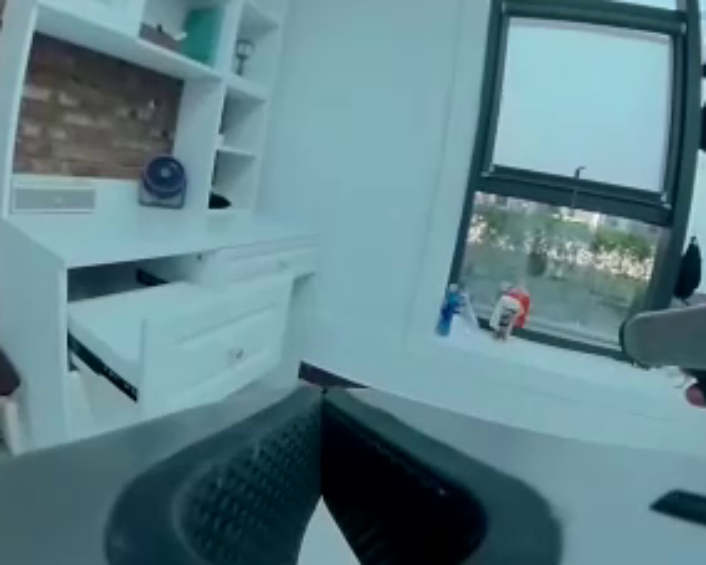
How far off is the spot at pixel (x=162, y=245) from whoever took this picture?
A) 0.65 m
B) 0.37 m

A)

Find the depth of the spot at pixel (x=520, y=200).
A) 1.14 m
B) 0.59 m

A)

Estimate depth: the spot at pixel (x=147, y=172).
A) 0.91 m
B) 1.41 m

A)

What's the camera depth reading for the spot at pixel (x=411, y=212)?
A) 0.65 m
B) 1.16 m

B)

